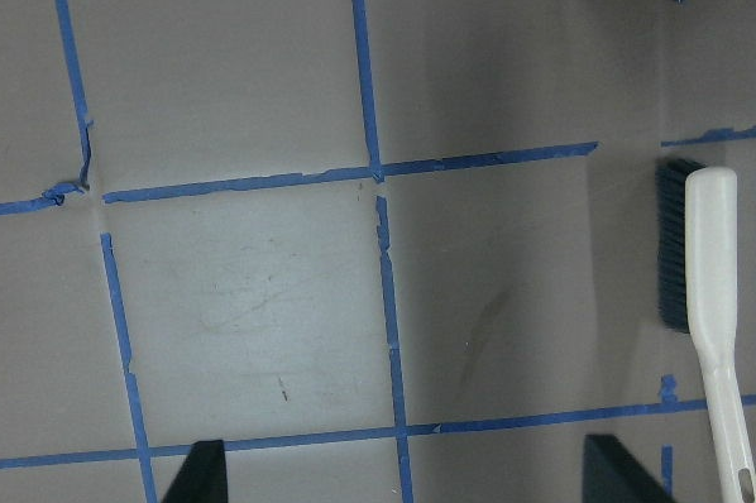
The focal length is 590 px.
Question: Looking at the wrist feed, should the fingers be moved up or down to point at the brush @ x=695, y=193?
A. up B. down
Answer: A

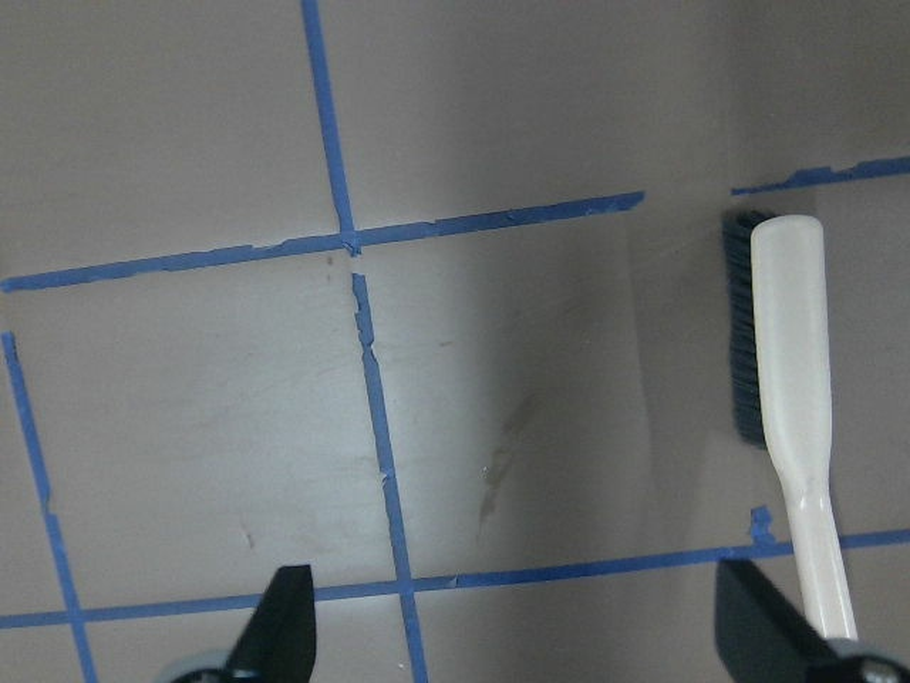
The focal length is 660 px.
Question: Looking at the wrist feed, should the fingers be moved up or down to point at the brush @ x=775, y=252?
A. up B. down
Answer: A

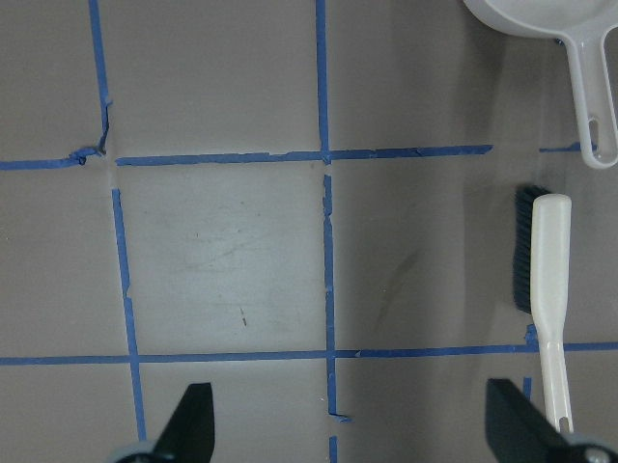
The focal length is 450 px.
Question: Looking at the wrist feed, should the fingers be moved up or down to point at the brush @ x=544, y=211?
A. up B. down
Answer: A

